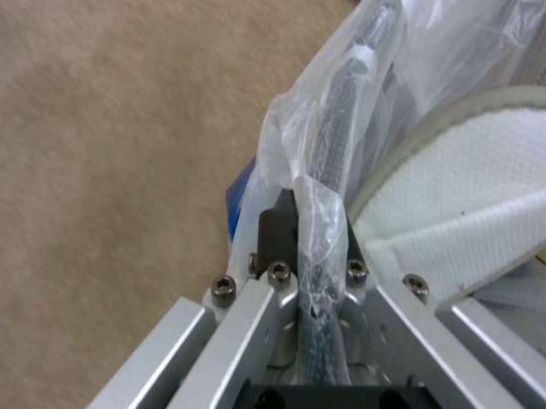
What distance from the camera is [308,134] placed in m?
0.119

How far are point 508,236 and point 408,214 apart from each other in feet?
0.201

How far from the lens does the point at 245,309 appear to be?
0.081 m

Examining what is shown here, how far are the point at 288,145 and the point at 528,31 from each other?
0.151 meters

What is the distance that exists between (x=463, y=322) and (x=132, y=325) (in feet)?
1.095

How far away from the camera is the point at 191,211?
14.54 inches

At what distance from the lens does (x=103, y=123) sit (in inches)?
14.87

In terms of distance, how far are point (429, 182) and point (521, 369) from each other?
115mm

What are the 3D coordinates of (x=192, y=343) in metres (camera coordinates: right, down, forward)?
(-0.022, 0.029, 0.076)

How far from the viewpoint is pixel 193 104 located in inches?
16.89

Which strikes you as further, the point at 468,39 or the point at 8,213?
the point at 8,213

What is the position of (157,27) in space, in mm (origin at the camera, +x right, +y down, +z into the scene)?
(-190, -221, 451)

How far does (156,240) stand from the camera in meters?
0.348

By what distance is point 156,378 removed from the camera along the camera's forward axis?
64 millimetres

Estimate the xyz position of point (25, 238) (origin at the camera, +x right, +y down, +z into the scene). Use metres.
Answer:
(-0.285, 0.028, 0.313)

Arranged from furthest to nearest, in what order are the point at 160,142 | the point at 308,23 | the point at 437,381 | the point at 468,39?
the point at 308,23 → the point at 160,142 → the point at 468,39 → the point at 437,381

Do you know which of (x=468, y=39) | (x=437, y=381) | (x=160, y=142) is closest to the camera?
(x=437, y=381)

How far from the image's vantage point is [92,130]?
370 millimetres

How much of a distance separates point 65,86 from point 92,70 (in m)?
0.039

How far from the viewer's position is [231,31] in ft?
1.606

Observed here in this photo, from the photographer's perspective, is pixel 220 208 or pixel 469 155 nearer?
pixel 469 155

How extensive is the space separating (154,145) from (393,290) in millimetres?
374
